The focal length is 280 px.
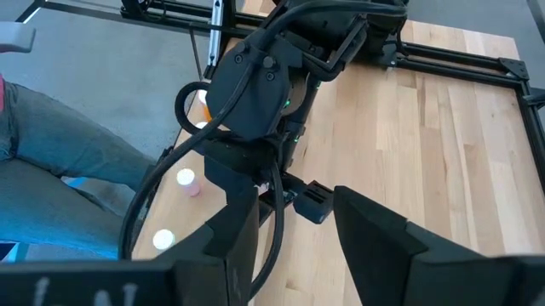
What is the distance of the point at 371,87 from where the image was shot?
65.3cm

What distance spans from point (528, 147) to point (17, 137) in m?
1.163

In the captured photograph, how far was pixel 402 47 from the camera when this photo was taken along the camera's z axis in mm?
689

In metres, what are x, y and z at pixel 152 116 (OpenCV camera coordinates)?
(-0.685, -0.197, 1.556)

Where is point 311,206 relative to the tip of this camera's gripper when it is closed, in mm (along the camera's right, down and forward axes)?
(26, 35, 157)

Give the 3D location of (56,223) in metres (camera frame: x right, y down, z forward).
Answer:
(-0.562, 0.186, 0.704)

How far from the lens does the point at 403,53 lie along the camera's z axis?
27.15 inches

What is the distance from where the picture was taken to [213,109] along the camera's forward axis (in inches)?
8.28

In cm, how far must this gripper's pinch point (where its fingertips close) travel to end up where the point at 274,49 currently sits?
12.7

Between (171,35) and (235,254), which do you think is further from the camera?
(171,35)

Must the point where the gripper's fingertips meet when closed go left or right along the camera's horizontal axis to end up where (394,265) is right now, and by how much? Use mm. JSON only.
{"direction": "right", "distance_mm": 18}

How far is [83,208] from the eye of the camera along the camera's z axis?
76.4 cm

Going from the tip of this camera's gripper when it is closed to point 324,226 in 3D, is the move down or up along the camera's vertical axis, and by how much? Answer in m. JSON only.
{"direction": "down", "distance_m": 0.117}

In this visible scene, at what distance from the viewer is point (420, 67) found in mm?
678

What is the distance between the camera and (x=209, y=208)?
17.95 inches

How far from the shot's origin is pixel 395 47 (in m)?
0.682

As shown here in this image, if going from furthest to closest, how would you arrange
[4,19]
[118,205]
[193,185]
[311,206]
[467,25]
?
[467,25] → [4,19] → [118,205] → [193,185] → [311,206]

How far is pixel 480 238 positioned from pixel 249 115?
528mm

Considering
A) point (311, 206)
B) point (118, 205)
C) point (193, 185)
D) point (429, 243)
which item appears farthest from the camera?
point (118, 205)

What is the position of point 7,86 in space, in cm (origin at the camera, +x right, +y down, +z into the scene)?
(-61.4, -15.0, 62.7)

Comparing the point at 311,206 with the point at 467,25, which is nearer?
the point at 311,206

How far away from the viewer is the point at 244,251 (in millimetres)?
79

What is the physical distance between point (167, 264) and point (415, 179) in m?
0.593

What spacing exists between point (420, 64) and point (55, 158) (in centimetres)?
96.7

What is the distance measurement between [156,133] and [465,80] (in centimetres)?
139.7

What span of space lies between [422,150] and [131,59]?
5.888 ft

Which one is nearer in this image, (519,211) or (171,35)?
(519,211)
